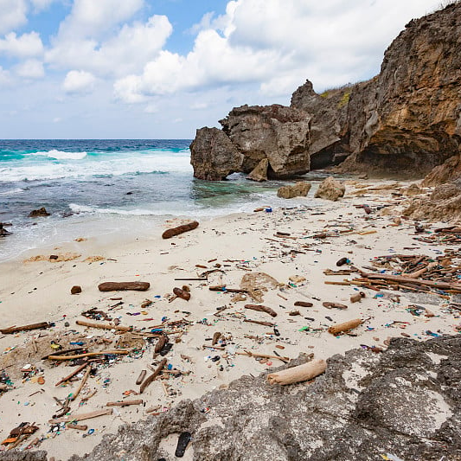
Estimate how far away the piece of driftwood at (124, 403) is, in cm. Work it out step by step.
Endpoints: (106, 405), (143, 401)
Actual size ≈ 36.8 cm
Size in pixels = sqrt((143 - 106)^2 + (405 - 401)^2) = 37 px
Focal length ≈ 300 px
Depth = focal length * actual size / size in pixels = 300 * 36.8 / 37 = 298.4 cm
